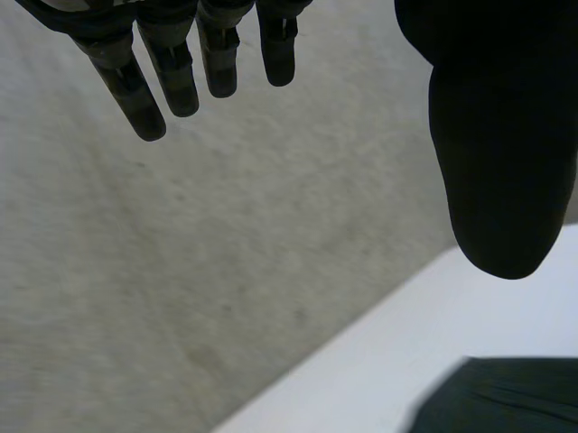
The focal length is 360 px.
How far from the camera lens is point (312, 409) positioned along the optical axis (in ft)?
1.518

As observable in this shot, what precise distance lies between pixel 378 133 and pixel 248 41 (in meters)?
0.351

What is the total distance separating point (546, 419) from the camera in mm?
285

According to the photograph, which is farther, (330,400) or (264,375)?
(264,375)

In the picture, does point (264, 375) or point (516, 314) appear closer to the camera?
point (516, 314)

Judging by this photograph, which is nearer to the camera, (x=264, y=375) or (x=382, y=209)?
(x=264, y=375)

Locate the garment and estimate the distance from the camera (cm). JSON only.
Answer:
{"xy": [506, 402], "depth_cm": 32.0}

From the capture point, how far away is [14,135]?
50.0 centimetres

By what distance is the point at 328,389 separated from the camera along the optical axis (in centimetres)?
49.8

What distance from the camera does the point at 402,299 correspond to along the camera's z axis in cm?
69.2

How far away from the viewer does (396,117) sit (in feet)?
2.845

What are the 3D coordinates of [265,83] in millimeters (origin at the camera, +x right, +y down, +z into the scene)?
(-50, -274, 712)

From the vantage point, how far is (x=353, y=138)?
790 millimetres

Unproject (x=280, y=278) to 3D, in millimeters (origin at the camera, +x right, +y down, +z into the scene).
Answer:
(-17, 107, 643)

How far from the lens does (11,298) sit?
46.2 cm

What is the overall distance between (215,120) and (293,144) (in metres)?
0.162

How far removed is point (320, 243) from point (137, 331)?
355mm

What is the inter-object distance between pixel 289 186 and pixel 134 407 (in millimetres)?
442
